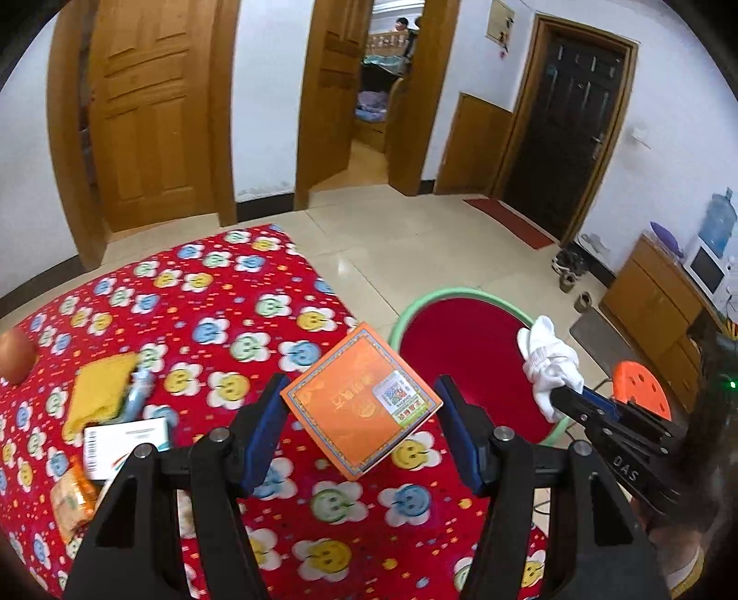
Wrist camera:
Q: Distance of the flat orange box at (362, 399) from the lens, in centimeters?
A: 9.0 centimeters.
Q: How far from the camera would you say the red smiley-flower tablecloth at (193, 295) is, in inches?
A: 11.3 inches.
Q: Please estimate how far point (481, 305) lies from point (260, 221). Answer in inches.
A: 55.4 inches.
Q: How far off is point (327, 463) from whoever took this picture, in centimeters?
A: 18.8 centimeters.
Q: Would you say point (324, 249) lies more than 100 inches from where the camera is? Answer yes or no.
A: No.
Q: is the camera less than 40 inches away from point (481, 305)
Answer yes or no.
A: Yes.
